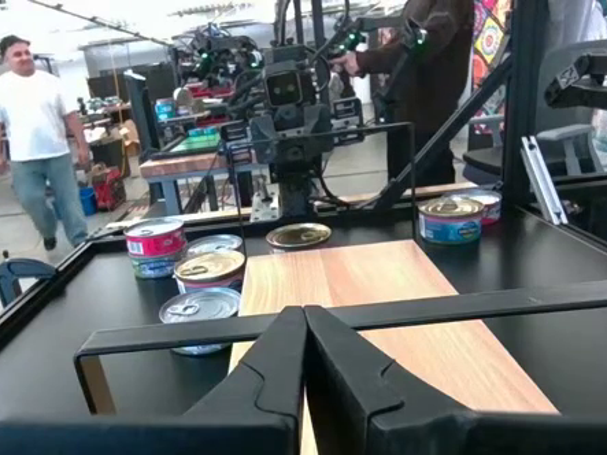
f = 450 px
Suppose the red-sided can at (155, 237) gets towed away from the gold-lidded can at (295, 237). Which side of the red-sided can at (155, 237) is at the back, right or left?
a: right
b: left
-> a
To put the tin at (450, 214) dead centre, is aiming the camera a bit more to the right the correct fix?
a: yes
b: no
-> a
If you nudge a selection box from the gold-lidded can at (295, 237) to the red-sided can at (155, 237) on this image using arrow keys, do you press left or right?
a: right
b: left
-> b
